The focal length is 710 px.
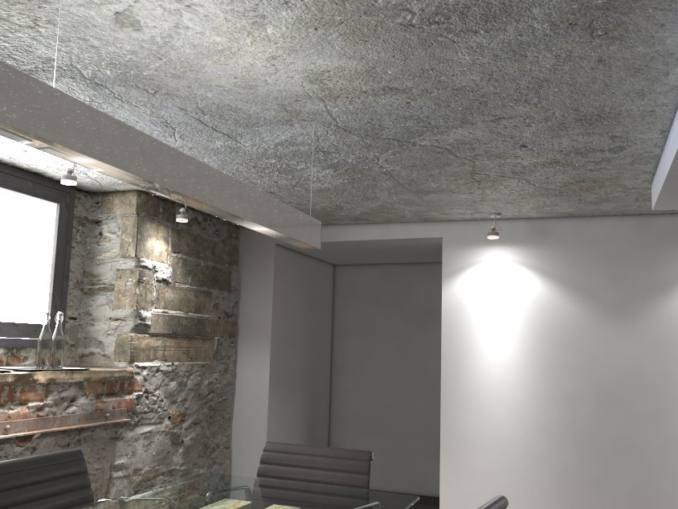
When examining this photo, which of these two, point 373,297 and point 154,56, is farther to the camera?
point 373,297

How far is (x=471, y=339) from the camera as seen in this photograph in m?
4.88

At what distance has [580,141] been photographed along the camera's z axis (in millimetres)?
3089

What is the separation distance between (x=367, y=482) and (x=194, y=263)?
2526 millimetres

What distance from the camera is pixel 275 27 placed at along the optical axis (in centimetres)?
206

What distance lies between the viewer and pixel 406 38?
2126 mm

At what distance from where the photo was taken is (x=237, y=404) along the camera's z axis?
5.39 meters

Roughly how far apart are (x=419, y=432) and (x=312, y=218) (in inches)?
156

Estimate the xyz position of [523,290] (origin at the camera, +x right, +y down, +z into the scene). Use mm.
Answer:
(1233, 242, 4816)

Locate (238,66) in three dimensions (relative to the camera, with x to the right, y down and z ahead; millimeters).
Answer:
(-336, -625, 2357)

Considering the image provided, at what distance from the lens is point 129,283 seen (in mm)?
4266

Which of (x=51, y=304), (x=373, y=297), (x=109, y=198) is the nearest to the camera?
(x=51, y=304)

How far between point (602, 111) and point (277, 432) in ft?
12.0

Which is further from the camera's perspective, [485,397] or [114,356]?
[485,397]

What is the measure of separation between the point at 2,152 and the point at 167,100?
132 centimetres

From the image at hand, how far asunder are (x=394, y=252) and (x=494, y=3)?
13.0 feet

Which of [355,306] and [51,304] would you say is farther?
[355,306]

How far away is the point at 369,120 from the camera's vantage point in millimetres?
2883

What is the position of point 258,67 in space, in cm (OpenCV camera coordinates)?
(-27, -62, 237)

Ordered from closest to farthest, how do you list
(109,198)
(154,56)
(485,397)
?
(154,56), (109,198), (485,397)

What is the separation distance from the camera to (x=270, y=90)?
2571 millimetres

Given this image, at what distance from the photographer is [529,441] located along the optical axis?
15.3 feet

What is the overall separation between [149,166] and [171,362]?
3042 millimetres
